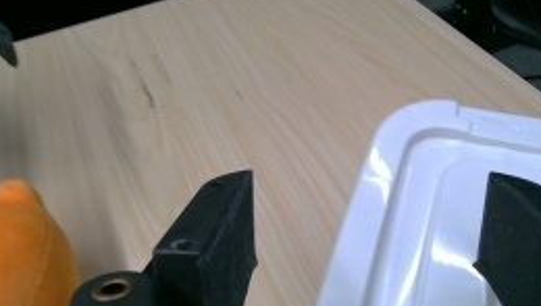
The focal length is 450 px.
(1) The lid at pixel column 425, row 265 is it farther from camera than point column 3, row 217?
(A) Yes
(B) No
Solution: (B)
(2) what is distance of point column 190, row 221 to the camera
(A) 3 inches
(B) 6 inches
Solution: (A)
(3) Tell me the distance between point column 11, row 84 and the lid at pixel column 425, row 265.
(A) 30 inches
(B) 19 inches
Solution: (B)
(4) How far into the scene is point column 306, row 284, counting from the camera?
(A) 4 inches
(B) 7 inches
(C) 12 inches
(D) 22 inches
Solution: (C)
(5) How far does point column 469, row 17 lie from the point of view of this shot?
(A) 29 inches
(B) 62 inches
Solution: (B)
